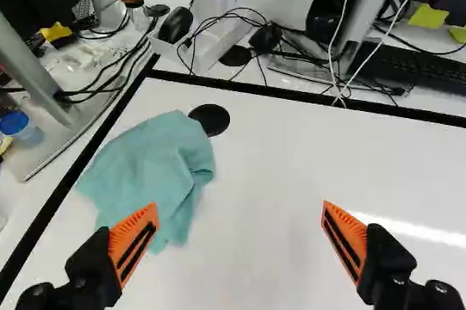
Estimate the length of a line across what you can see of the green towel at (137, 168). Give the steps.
Physical size: about 18.5 cm
Edge pixels: (100, 152), (198, 196)
Apparent size = sqrt((198 - 100)^2 + (196 - 152)^2) = 107 px
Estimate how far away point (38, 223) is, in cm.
37.0
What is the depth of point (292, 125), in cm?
42.3
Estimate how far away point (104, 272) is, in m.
0.111
